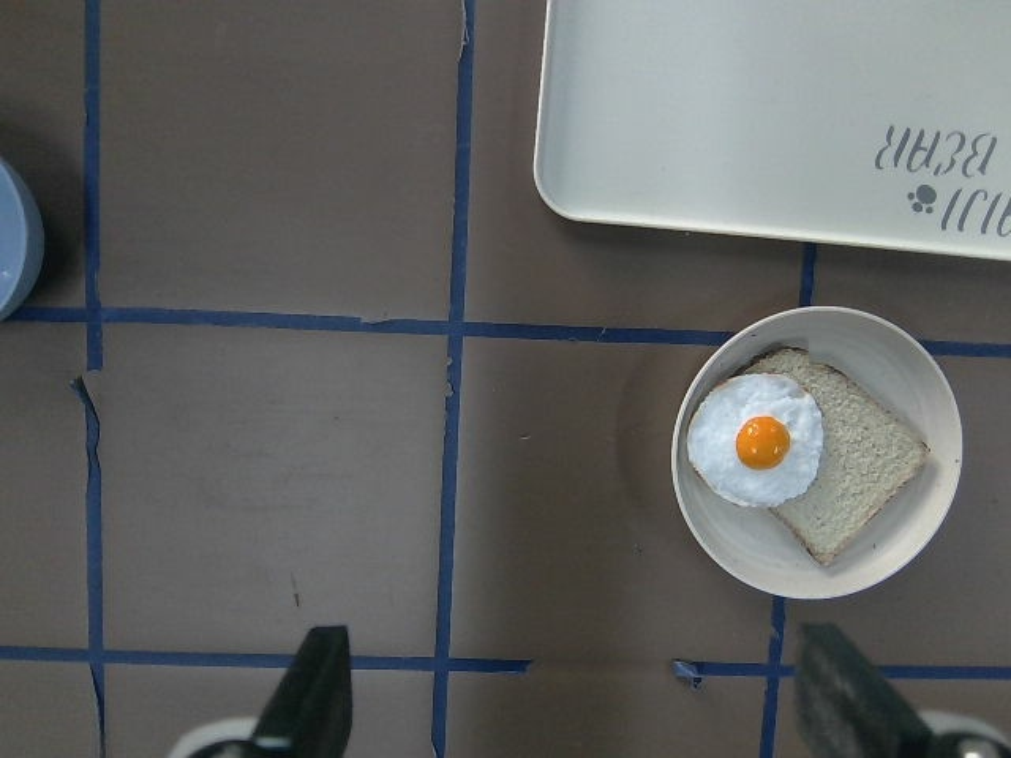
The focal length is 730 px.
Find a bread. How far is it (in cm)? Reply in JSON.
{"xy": [872, 454], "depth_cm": 49.9}
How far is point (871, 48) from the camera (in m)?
0.491
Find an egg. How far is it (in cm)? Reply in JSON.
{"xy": [755, 435], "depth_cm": 48.1}
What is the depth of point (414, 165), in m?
0.488
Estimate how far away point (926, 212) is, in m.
0.503
